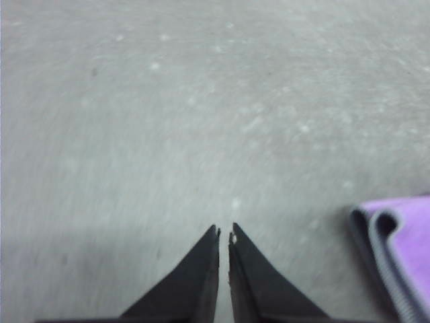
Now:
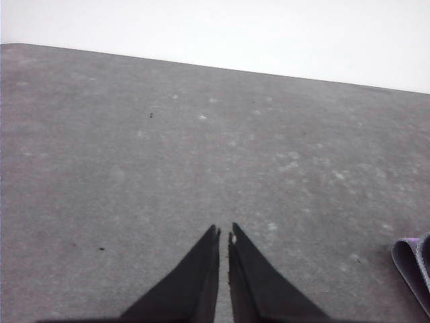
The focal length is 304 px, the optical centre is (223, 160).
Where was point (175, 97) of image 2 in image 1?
[119, 38]
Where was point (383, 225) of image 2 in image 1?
[344, 183]
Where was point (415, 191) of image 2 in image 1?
[378, 135]
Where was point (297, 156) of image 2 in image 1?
[262, 108]
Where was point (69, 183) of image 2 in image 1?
[16, 184]
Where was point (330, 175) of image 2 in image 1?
[295, 129]
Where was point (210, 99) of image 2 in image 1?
[162, 36]
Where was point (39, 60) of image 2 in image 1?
out of view
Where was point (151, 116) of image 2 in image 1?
[95, 73]
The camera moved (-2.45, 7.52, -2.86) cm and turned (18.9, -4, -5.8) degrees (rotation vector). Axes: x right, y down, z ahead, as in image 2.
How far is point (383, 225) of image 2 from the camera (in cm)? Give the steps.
Match in image 1: (344, 183)
Lens distortion: small
Corrected for the turn = (344, 183) rotated by (-18.9, 4, 5.8) degrees = (374, 309)
Disparity in y = 309 − 225 = 84 px
Pixels from centre = 309 − 160 = 149 px
Depth = (focal length × move down − pixels from centre × move ahead) ÷ disparity = (304 × 7.52 − 149 × (-2.86)) ÷ 84 = (2286.08 − (-426.14)) ÷ 84 = 2712.22 ÷ 84 = 32.3 cm
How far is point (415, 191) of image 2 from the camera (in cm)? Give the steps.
Match in image 1: (378, 135)
Lens distortion: small
Corrected for the turn = (378, 135) rotated by (-18.9, 4, 5.8) degrees = (409, 256)
Disparity in y = 256 − 191 = 65 px
Pixels from centre = 256 − 160 = 96 px
Depth = (focal length × move down − pixels from centre × move ahead) ÷ disparity = (304 × 7.52 − 96 × (-2.86)) ÷ 65 = (2286.08 − (-274.56)) ÷ 65 = 2560.64 ÷ 65 = 39.4 cm
